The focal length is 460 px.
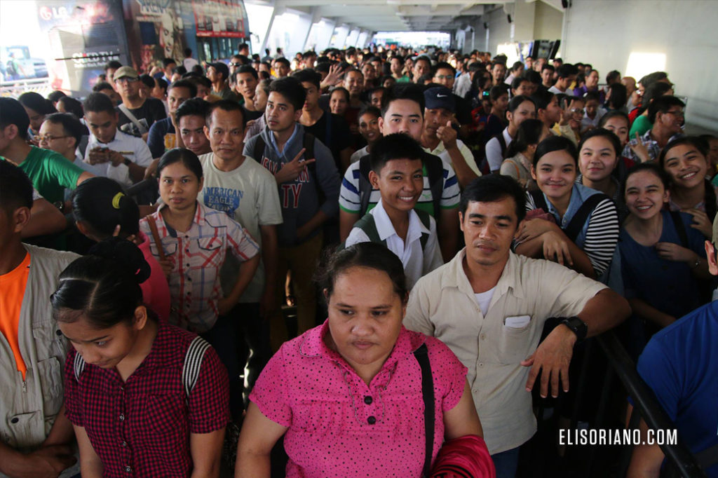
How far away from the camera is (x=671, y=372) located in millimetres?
1389

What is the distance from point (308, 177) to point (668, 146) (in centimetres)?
229

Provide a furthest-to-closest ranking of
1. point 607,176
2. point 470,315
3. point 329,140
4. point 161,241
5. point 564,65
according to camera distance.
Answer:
1. point 564,65
2. point 329,140
3. point 607,176
4. point 161,241
5. point 470,315

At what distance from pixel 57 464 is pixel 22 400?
26 centimetres

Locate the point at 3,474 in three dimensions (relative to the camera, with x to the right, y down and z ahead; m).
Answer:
(-1.21, 0.80, 1.57)

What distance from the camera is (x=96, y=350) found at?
1403mm

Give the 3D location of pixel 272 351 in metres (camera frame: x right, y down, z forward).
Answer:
(-0.59, 0.76, 3.11)

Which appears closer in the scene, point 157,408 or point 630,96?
point 157,408

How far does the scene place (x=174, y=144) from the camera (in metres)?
3.74

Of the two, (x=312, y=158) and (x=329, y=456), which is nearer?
(x=329, y=456)

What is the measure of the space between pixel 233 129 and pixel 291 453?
1892 mm

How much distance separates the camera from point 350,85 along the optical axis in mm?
5641

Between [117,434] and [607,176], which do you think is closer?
[117,434]

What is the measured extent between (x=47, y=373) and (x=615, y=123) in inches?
165

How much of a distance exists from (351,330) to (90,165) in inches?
108

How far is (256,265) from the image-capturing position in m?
2.50

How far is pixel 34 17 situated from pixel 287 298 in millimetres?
8751

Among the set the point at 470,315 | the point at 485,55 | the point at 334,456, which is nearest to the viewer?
the point at 334,456

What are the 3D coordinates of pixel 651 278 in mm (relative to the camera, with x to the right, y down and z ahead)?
(1505, 204, 2363)

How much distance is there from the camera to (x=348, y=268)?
53.9 inches

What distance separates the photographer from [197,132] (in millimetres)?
3076

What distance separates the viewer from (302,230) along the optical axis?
10.2 feet

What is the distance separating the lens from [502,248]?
1.75m
